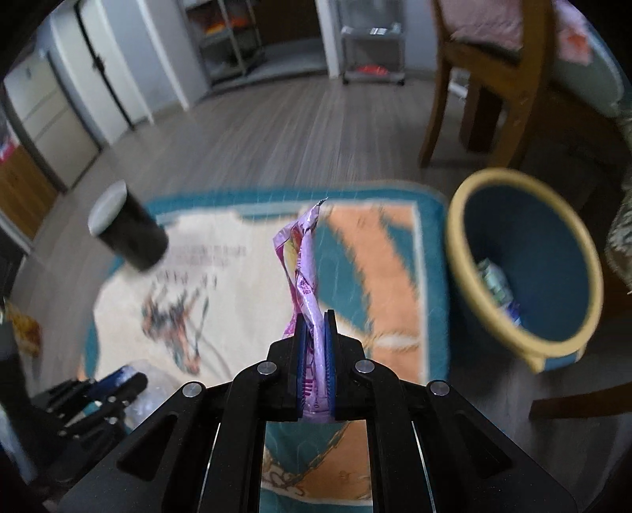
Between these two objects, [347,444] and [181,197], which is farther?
[181,197]

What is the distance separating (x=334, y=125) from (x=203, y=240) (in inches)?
29.82

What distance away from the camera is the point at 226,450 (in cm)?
3.8

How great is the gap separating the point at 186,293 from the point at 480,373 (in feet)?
1.720

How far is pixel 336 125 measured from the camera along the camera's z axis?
2.743 ft

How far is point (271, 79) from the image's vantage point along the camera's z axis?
1345 millimetres

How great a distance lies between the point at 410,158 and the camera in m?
0.685

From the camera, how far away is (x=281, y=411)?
62mm

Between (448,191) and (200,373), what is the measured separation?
700mm

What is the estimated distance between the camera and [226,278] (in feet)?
0.911

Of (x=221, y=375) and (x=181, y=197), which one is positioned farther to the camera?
(x=181, y=197)

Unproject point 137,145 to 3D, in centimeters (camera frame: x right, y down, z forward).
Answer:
(-129.5, -82.8, 124.8)

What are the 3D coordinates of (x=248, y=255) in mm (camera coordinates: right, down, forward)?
(-84, -7, 289)

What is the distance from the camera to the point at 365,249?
0.263 metres

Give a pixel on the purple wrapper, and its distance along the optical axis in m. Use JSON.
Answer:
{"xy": [302, 268], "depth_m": 0.123}

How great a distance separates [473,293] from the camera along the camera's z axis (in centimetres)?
19.0

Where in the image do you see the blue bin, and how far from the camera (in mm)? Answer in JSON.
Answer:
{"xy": [525, 253], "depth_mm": 315}

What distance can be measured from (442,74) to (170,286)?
0.704 m

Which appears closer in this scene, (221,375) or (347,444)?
(347,444)
